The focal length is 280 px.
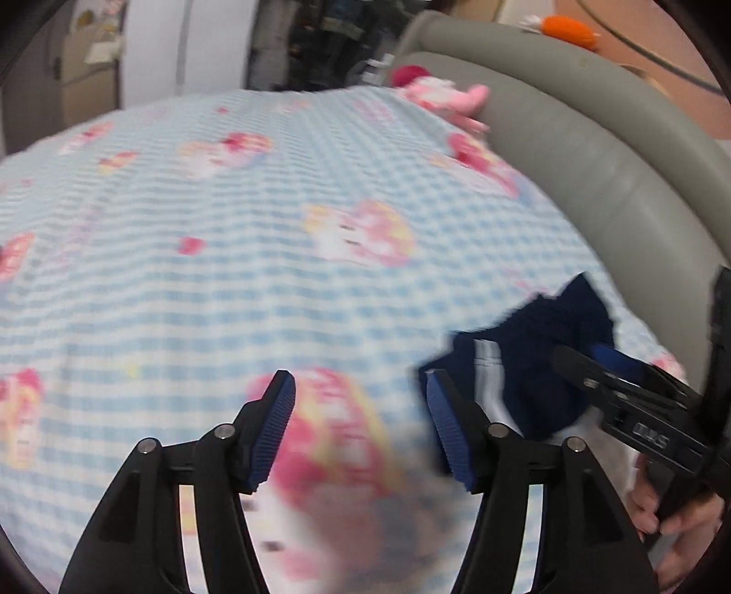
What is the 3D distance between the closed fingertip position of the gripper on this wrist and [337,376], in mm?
122

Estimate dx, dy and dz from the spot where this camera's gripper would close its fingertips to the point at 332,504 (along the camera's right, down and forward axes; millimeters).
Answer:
(-19, 118, 44)

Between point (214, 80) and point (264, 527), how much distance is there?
6.045 feet

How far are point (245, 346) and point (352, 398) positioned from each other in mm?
108

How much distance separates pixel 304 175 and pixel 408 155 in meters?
0.191

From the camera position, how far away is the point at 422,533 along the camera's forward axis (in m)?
0.167

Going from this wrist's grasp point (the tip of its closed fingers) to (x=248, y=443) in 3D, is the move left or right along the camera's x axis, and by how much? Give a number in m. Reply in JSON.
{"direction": "left", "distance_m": 0.031}

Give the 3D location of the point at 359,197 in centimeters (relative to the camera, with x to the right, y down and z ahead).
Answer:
(0.2, -16.2, 41.2)

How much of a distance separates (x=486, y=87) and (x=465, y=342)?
741 millimetres

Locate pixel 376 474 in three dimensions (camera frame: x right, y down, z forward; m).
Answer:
(0.014, 0.137, 0.197)

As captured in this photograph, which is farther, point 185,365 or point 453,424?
point 185,365

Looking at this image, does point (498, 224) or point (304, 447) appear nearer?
point (304, 447)

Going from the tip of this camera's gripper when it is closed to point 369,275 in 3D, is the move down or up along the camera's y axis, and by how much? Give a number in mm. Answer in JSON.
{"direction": "up", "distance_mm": 68}

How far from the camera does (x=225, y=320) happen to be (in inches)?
10.08

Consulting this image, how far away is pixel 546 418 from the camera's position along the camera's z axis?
0.612ft

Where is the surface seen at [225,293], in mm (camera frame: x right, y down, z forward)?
(-142, -11, 276)

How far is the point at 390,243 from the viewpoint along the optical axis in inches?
14.18

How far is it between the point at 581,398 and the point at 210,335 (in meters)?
0.349

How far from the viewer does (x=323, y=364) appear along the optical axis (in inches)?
9.84

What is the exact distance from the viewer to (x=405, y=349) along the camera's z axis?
275 mm

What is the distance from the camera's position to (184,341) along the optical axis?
0.754ft

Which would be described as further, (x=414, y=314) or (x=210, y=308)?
(x=414, y=314)

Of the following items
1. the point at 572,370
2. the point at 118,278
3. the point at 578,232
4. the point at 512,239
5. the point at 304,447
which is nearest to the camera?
the point at 572,370

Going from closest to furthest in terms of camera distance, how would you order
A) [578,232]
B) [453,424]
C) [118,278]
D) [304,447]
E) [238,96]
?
[453,424] → [304,447] → [118,278] → [578,232] → [238,96]

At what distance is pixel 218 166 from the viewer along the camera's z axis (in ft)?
1.425

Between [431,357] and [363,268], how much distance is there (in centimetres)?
13.8

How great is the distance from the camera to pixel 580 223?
0.428 metres
